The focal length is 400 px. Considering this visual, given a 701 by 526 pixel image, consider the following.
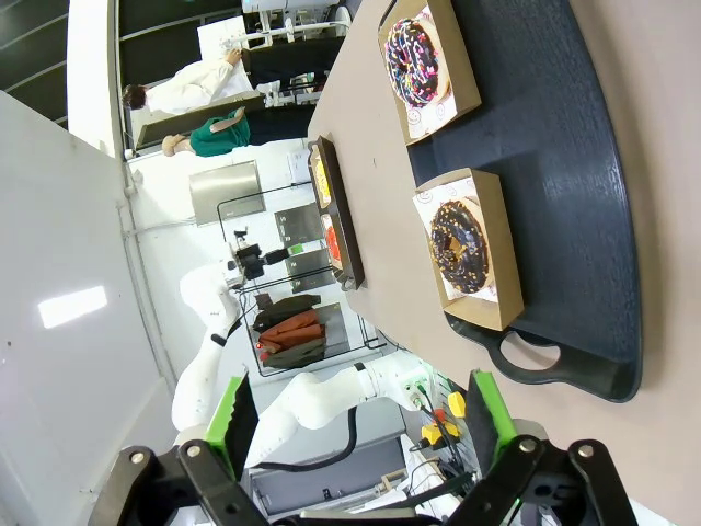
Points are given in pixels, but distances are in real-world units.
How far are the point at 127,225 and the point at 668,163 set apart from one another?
4422 millimetres

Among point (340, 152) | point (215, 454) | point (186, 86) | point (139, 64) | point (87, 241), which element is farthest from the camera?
point (139, 64)

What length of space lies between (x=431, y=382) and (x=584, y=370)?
32.62 inches

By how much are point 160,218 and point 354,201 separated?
377.9cm

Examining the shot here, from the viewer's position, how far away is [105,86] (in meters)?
3.266

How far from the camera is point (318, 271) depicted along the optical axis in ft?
14.376

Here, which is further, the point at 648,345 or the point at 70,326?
the point at 70,326

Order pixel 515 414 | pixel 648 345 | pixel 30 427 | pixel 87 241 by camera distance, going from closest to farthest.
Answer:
pixel 648 345 < pixel 515 414 < pixel 30 427 < pixel 87 241

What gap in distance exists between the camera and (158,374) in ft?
11.872

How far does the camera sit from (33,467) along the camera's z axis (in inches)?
57.12

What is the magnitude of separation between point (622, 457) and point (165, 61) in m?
4.846

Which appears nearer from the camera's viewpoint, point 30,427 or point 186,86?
point 30,427

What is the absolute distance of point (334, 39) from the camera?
241.8 centimetres

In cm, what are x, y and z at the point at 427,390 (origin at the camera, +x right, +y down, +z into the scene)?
(21.0, 32.8, 105.8)

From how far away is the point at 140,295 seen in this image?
3722 mm

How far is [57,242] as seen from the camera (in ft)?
7.824

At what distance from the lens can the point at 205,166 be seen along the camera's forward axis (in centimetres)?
408.0

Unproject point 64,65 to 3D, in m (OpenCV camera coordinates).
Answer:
(-3.051, -2.193, 2.997)

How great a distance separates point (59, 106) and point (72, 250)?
5.956 feet

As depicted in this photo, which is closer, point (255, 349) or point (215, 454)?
point (215, 454)

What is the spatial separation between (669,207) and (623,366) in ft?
0.385

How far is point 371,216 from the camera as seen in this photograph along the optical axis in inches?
30.52

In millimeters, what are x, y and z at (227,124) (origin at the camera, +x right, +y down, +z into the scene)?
(-897, -1064, 2640)
